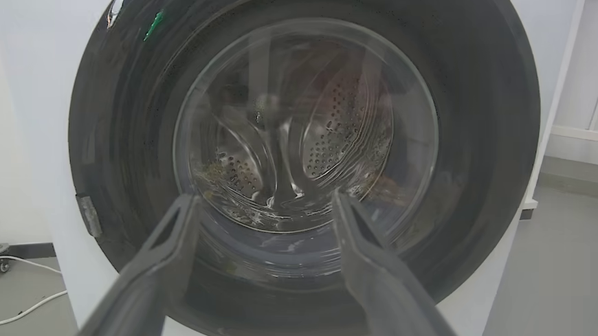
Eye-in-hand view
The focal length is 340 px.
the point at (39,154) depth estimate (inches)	13.2
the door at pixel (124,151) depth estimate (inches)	13.1
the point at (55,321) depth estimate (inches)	29.6
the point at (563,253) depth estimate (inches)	42.2
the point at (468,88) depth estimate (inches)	14.4
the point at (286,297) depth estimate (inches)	16.9
